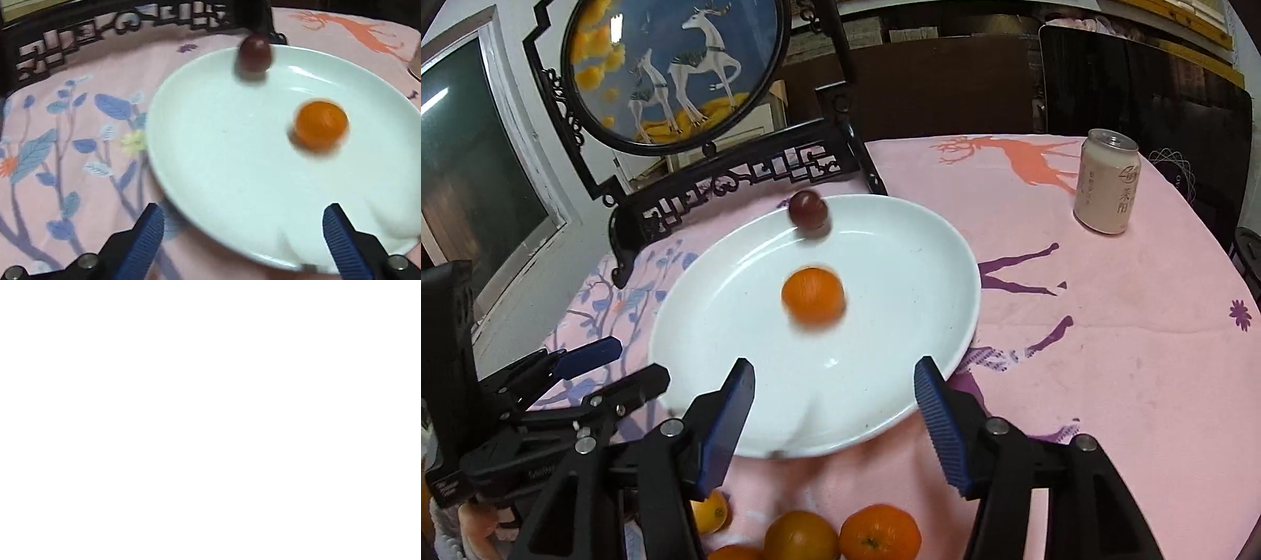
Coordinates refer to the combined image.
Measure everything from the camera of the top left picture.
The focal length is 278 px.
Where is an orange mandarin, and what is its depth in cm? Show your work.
Location: (321, 122)
Edge pixels: (294, 117), (344, 136)
Size in pixels = sqrt((344 - 294)^2 + (136 - 117)^2) = 53 px
Actual size: about 4.3 cm
Depth = focal length * actual size / size in pixels = 278 * 4.3 / 53 = 22.6 cm
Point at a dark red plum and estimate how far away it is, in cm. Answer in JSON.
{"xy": [254, 57], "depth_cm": 26.8}
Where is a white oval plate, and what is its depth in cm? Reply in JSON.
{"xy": [233, 200], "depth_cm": 18.6}
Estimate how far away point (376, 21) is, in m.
0.54
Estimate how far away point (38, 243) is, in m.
0.14
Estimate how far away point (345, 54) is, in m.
0.39
